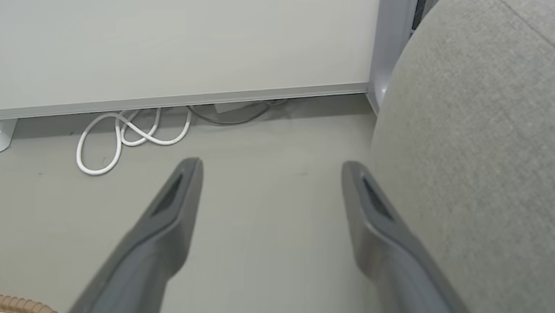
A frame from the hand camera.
Pixel x=294, y=11 lies at a distance from the seat @ x=551, y=170 of about 42 centimeters.
The camera is separated from pixel x=94, y=96 by 56 centimeters.
Between pixel x=294, y=11 and the seat @ x=551, y=170, the one closer to the camera is the seat @ x=551, y=170.
Of pixel x=250, y=166 and pixel x=457, y=191, the camera is closer to pixel x=457, y=191.
